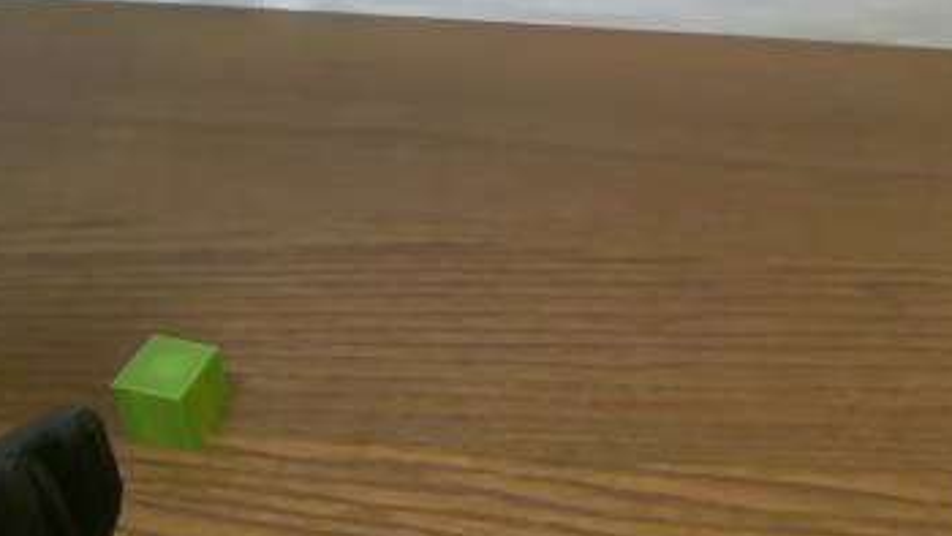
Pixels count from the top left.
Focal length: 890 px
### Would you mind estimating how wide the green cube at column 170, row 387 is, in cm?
3.8

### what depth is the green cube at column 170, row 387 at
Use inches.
11.7

